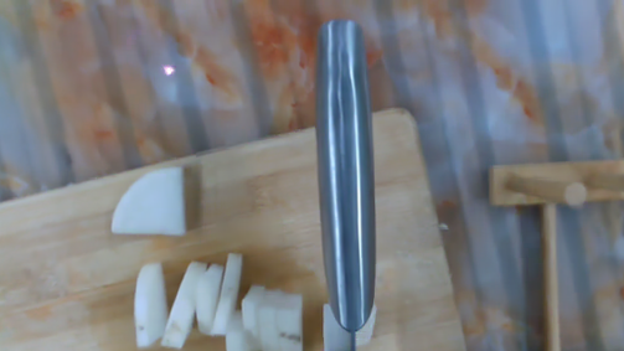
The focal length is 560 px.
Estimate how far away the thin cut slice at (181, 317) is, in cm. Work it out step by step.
True size: about 4.8 cm
Endpoints: (172, 347), (198, 262)
Apparent size = sqrt((198 - 172)^2 + (347 - 262)^2) = 89 px
Depth = focal length * true size / apparent size = 560 * 4.8 / 89 = 30.2 cm
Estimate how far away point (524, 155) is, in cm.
32.2
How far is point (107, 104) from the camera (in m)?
0.33
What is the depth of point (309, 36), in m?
0.32
